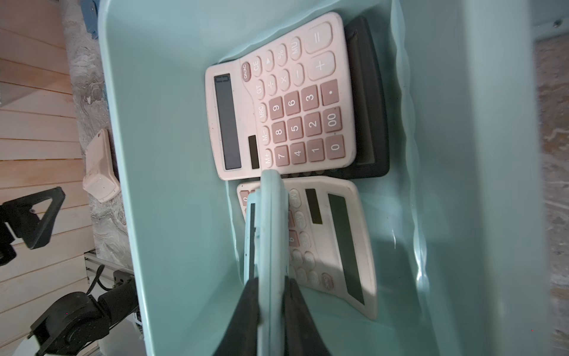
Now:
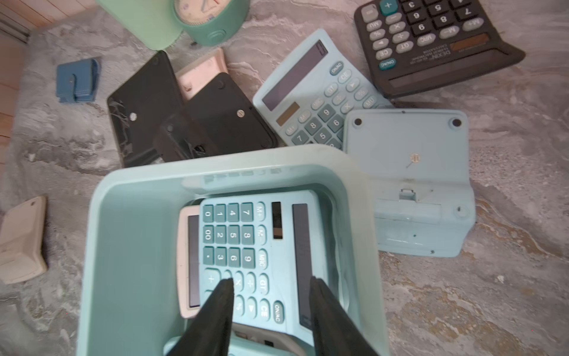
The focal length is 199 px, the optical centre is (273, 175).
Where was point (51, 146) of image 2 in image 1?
[98, 85]
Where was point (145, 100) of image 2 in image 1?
out of view
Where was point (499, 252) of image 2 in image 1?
out of view
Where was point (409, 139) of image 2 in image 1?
out of view
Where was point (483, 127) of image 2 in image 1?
out of view
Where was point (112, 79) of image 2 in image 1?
out of view
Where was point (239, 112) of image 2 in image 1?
out of view
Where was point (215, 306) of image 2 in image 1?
on the gripper
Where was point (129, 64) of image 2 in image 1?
out of view
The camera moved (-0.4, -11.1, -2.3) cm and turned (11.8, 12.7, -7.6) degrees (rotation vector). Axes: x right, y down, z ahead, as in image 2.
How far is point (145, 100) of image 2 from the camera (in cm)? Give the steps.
In image 1: out of view, so can't triangulate
Estimated depth ≈ 30.3 cm
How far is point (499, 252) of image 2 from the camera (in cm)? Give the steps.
In image 1: out of view, so can't triangulate
Estimated depth ≈ 20.0 cm
